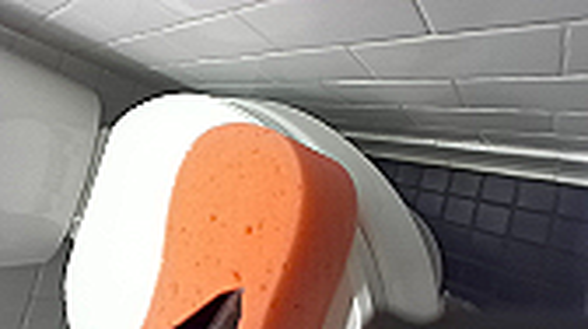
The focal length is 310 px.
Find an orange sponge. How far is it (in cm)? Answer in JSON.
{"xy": [260, 215], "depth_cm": 15.9}
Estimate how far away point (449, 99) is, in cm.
34.5
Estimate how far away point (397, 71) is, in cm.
31.5
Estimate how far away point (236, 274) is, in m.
0.161
